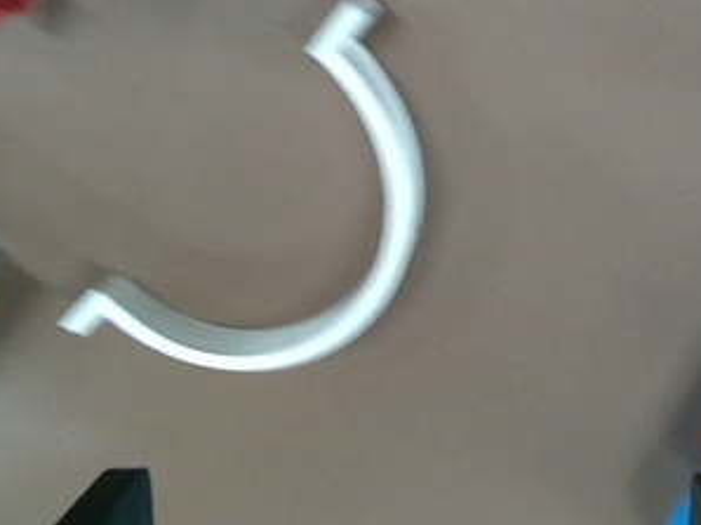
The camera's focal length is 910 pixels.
Depth of the point at column 419, row 158 from the viewer (inches)? Just the number.
14.5
How far from the camera would you say the point at column 462, row 417 is (inches)? Just the number.
16.6
From where this photo was taken, how far away is the point at column 617, row 490 (inches)? Just the number.
16.5
